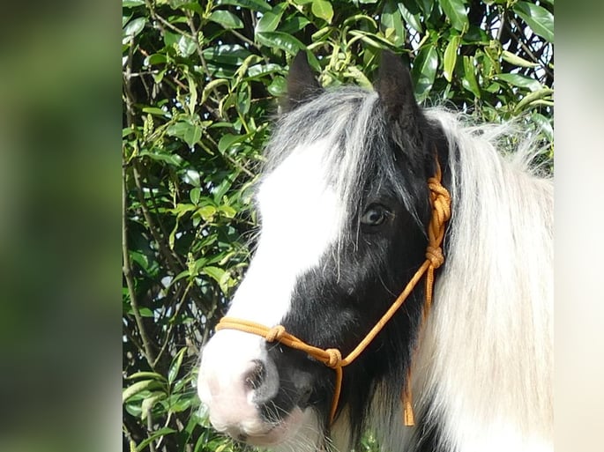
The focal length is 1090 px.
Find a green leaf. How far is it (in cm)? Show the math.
Location: (425, 70)
Edge pixels: (420, 98), (429, 44)
Apparent span = sqrt((429 - 420)**2 + (98 - 44)**2) = 55 px
Physical span ~ 9.0 cm
Depth = focal length * physical span / apparent span = 1090 * 9.0 / 55 = 178.4 cm
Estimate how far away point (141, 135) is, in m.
1.93
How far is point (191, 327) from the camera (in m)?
1.98
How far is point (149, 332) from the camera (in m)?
1.99
